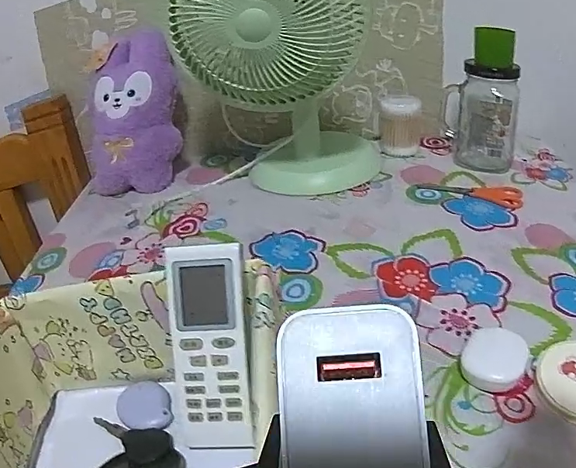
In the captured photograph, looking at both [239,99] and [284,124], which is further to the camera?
[284,124]

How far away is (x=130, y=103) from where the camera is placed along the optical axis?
59.6 centimetres

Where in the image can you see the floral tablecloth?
(500,247)

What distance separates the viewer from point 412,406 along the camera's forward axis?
0.270 ft

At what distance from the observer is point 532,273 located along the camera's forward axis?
1.289 feet

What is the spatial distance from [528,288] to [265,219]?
0.285 m

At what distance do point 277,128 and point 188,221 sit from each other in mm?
236

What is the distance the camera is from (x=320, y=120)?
705mm

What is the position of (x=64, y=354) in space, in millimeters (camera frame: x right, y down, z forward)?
(-161, 79, 306)

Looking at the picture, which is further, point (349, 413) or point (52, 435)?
point (52, 435)

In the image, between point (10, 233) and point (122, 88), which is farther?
point (10, 233)

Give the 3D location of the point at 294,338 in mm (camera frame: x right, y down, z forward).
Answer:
(1, 20, 92)

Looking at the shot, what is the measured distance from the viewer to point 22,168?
0.688 metres

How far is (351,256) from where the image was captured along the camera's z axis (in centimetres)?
44.8

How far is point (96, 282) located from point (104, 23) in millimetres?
502

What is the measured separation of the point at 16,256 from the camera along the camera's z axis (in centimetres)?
78.2

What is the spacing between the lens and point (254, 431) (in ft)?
0.864

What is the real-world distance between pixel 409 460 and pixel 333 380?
0.021m
